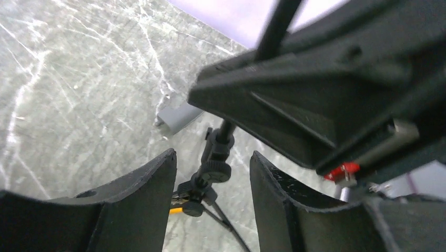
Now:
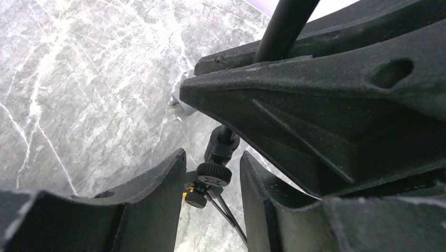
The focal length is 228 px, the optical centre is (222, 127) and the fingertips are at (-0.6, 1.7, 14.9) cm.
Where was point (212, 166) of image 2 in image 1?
[214, 162]
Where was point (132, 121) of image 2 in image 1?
[119, 144]
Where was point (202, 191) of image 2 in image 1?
[197, 199]
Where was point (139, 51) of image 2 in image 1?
[120, 77]
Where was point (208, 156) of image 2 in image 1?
[207, 156]
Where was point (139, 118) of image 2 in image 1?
[125, 141]
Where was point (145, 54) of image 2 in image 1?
[126, 80]
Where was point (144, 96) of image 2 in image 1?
[129, 119]
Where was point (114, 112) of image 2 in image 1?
[99, 137]
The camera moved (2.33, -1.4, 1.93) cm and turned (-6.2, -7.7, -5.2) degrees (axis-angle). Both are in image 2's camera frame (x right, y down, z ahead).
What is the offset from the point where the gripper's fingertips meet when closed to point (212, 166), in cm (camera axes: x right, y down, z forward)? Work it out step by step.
Match in image 1: (214, 162)
Lens distortion: small
Without the rotation = (214, 162) rotated by (6.2, 7.7, 5.2) degrees = (243, 138)
Disparity in x = 243 - 212 = 31 px
Pixels from centre = 243 - 222 = 21 px
Depth = (focal length * move right - pixels from centre * move ahead) / disparity = (228 * 2.33 - 21 * 1.93) / 31 = (531.24 - 40.53) / 31 = 490.71 / 31 = 15.8 cm
Right of the camera = (x - centre x) * depth / focal length = (212 - 222) * 15.8 / 228 = -0.7 cm
Down from the camera = (y - centre y) * depth / focal length = (166 - 127) * 15.8 / 228 = 2.7 cm
Offset = (right, down, depth) - fingertips = (-0.7, 2.7, 15.8) - (-0.6, 1.7, 14.9) = (-0.1, 1.0, 0.9) cm
Between the fingers? maybe
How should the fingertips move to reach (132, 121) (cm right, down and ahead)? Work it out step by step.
Match in image 1: (119, 144)
Lens distortion: small
Without the rotation = (119, 144) rotated by (6.2, 7.7, 5.2) degrees = (154, 111)
Disparity in x = 154 - 132 = 22 px
Pixels from centre = 154 - 222 = -68 px
Depth = (focal length * move right - pixels from centre * move ahead) / disparity = (228 * 2.33 - (-68) * 1.93) / 22 = (531.24 - (-131.24)) / 22 = 662.48 / 22 = 30.1 cm
Right of the camera = (x - centre x) * depth / focal length = (132 - 222) * 30.1 / 228 = -11.9 cm
Down from the camera = (y - centre y) * depth / focal length = (121 - 127) * 30.1 / 228 = -0.8 cm
Offset = (right, down, depth) - fingertips = (-11.9, -0.8, 30.1) - (-0.6, 1.7, 14.9) = (-11.3, -2.5, 15.2) cm
Between the fingers? no
